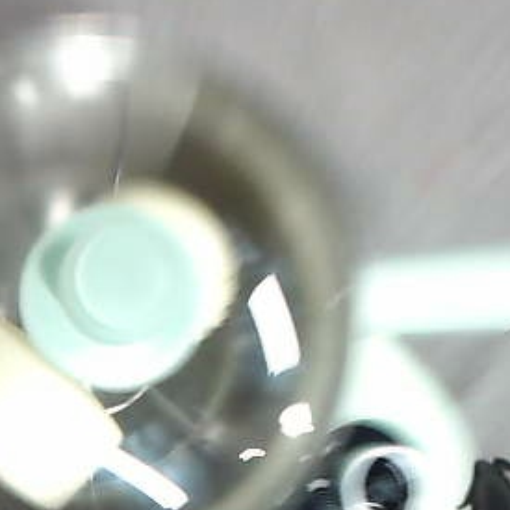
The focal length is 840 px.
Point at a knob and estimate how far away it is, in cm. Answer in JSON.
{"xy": [381, 481], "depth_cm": 32.1}
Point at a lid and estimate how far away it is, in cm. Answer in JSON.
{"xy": [78, 267], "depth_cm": 19.6}
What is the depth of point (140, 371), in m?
0.217
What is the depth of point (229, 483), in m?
0.249
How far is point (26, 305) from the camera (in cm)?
21.5
